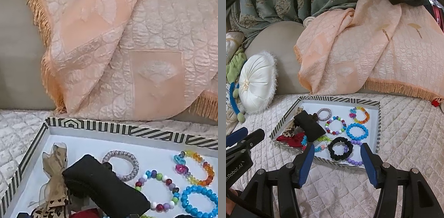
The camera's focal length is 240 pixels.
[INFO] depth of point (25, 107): 0.542 m
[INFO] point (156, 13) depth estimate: 0.424 m
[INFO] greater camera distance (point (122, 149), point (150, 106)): Point (150, 106)
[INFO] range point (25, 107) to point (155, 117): 0.299 m
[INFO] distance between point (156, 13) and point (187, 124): 0.231 m
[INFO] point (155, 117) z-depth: 0.473 m
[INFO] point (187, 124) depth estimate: 0.488 m
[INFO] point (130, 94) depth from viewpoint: 0.464 m
